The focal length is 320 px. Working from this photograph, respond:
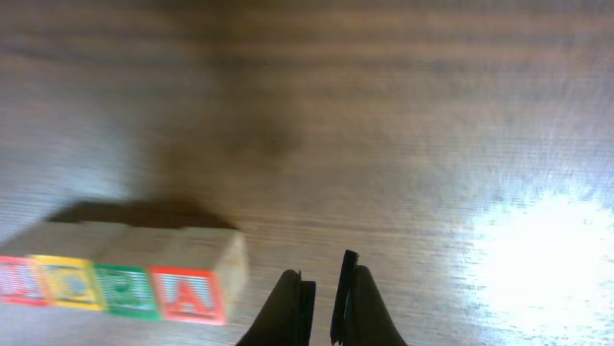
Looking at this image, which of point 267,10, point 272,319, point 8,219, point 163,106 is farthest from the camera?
point 8,219

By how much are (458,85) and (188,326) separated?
189mm

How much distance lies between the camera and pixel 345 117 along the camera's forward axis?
126 millimetres

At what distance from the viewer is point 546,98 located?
0.366 ft

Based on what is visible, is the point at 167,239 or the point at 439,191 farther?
the point at 167,239

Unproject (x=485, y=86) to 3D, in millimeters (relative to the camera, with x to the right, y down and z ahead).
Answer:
(63, -31, 113)

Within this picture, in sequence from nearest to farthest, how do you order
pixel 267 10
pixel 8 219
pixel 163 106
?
pixel 267 10 < pixel 163 106 < pixel 8 219

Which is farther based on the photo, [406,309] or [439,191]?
[406,309]

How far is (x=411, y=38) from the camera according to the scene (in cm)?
11.2

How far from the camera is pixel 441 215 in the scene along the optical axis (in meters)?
0.134

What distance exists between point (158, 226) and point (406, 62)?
0.455ft

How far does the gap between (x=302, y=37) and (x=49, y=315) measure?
0.237m

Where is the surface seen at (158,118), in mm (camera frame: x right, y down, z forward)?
(-66, -24, 140)

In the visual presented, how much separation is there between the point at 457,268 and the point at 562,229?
4.3cm

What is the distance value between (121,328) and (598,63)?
26.8 cm

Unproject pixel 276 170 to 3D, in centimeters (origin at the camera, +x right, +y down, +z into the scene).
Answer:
(-1.3, -0.1, 13.9)

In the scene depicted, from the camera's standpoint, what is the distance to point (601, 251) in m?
0.128

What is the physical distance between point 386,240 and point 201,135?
0.094 m

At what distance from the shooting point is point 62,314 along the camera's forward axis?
0.670 feet

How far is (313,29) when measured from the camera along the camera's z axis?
116 millimetres

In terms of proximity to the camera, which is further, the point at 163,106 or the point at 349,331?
the point at 163,106

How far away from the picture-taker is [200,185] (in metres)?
0.149

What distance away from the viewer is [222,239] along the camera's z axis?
0.150 meters
